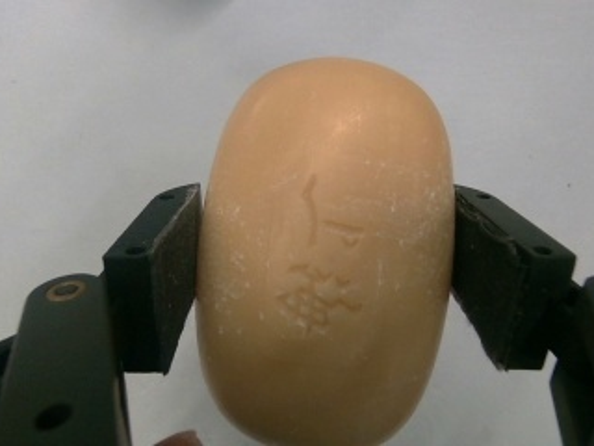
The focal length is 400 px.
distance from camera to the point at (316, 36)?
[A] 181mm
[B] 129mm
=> A
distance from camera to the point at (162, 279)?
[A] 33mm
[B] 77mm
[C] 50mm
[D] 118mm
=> B
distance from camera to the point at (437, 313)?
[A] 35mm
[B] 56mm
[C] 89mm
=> C
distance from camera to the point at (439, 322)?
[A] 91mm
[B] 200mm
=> A
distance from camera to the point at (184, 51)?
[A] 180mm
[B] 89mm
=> A
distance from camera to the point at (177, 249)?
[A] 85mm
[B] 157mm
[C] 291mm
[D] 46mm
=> A
